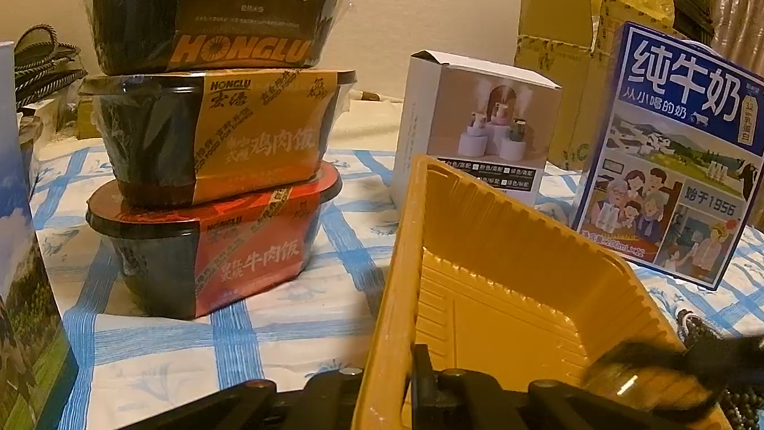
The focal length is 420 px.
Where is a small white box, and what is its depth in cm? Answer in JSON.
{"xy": [484, 117], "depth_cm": 38.8}
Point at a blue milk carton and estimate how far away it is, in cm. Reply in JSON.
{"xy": [673, 174], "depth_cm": 42.6}
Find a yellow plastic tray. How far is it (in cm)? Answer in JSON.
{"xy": [506, 294], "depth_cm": 35.1}
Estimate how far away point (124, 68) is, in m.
0.186
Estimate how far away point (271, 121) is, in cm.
25.6
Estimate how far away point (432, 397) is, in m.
0.101
